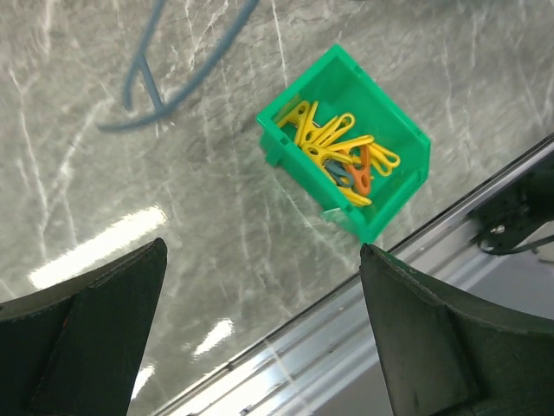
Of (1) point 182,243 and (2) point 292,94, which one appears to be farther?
(1) point 182,243

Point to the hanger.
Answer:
(208, 68)

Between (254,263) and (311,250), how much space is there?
0.223 feet

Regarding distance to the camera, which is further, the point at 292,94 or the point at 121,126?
the point at 121,126

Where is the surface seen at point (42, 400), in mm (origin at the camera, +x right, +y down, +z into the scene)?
(-52, 43, 75)

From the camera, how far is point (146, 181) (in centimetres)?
36.7

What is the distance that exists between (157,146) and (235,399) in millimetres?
286

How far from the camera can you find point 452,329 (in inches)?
2.83

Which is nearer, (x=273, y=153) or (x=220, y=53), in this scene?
(x=273, y=153)

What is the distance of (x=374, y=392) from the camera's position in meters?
0.387

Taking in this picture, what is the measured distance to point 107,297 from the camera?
3.92 inches

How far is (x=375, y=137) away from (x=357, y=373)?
272mm

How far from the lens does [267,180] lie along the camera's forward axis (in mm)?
393

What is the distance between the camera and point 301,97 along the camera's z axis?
14.16 inches

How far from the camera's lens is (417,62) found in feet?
1.486

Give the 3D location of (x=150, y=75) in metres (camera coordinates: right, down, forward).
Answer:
(-0.142, -0.152, 0.381)

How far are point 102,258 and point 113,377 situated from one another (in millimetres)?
277

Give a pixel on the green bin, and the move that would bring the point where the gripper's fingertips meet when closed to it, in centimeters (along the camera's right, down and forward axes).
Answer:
(346, 147), offset (8.7, -8.9, 23.9)

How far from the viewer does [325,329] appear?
385 mm
